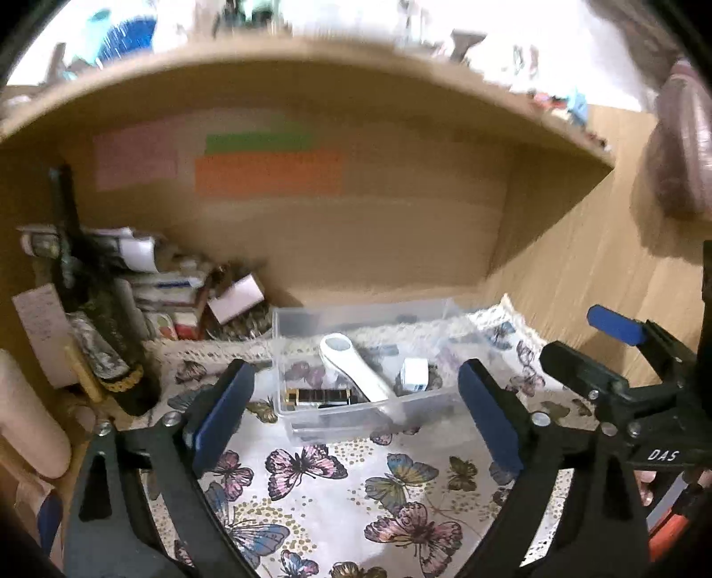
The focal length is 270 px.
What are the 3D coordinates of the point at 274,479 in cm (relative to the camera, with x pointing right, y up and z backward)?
(-7.8, -18.4, -20.4)

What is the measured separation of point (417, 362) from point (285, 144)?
1.084 feet

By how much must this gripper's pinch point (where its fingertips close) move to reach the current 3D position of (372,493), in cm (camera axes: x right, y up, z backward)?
(1.5, -16.2, -7.5)

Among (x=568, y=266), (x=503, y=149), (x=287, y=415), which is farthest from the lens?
(x=503, y=149)

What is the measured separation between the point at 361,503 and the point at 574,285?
0.40 m

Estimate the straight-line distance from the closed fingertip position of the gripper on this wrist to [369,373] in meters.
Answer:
0.20

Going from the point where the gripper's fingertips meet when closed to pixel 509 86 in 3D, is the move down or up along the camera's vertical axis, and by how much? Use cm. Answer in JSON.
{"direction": "up", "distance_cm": 20.4}

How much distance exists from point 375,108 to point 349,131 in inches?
1.97

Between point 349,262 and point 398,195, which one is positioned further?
point 349,262

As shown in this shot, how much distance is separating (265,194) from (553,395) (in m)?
0.52

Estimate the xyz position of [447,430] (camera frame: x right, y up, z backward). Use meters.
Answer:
(0.107, -0.168, -0.277)

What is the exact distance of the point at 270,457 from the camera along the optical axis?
8.88 inches

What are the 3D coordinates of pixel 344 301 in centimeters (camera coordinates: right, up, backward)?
(-2.1, -2.5, -46.6)

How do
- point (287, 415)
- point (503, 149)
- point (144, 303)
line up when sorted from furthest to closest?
point (503, 149) > point (144, 303) > point (287, 415)

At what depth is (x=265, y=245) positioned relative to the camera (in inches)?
15.04

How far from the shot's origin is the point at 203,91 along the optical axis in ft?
0.55

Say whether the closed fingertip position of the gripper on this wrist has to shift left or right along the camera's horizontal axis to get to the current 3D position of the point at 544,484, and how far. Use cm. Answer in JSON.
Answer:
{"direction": "right", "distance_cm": 4.6}

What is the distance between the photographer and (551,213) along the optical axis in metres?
0.35

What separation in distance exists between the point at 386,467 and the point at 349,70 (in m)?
0.34

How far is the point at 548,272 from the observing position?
1.206 ft

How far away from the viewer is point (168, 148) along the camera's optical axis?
26.8 centimetres

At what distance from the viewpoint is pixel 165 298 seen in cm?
25.1

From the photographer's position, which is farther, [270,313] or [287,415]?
[270,313]

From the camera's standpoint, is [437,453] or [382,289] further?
[382,289]

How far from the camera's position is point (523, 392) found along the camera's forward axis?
32.4cm

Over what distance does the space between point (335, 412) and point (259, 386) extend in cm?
13.7

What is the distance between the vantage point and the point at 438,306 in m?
0.40
